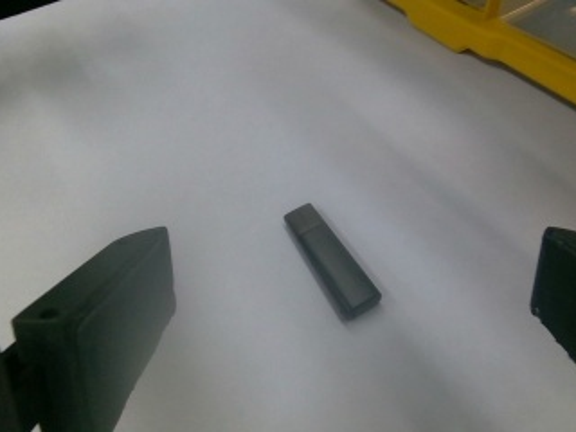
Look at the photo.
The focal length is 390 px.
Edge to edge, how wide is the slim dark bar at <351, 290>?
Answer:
0.017 m
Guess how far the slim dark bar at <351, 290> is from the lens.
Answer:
0.167 m
